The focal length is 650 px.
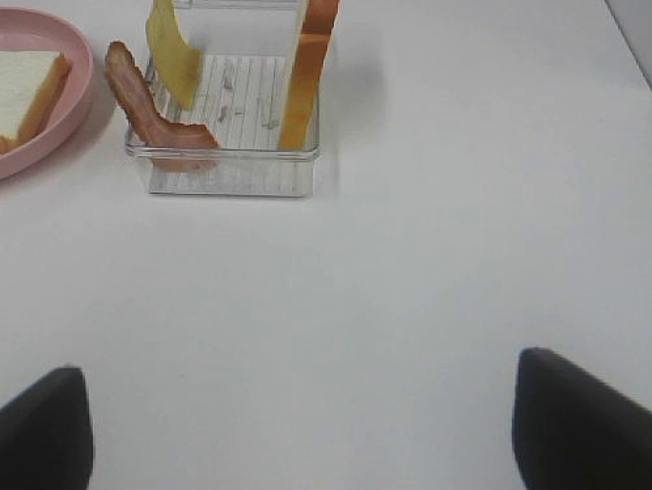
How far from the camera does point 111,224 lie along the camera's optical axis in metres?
0.452

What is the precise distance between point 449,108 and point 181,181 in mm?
229

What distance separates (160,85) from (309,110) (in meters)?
0.128

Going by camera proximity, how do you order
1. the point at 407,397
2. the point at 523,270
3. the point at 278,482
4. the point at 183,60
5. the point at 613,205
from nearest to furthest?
the point at 278,482 < the point at 407,397 < the point at 523,270 < the point at 613,205 < the point at 183,60

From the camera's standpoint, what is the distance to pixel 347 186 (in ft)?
1.584

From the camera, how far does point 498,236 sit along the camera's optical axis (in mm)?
458

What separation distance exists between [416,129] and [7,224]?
314mm

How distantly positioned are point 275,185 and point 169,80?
13.0 cm

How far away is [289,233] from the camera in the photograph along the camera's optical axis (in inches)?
17.82

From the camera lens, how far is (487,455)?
1.185 feet

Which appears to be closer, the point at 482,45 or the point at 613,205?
the point at 613,205

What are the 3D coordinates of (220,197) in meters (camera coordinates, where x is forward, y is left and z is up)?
(0.472, 0.077, 0.035)

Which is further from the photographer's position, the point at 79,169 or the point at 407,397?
the point at 79,169

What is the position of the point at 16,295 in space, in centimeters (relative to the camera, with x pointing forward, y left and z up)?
(41.3, 19.8, -3.2)

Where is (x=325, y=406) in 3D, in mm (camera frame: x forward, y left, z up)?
(373, 1, -92)

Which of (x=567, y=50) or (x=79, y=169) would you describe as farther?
(x=567, y=50)

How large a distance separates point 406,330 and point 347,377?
0.163ft

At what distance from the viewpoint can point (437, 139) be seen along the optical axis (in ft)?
1.699

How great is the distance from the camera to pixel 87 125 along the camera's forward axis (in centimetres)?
51.6

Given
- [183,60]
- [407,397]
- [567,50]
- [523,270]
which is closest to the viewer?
[407,397]

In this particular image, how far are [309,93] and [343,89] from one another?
0.370 feet

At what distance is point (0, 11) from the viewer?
1.839 feet

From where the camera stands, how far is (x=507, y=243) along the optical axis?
1.491ft
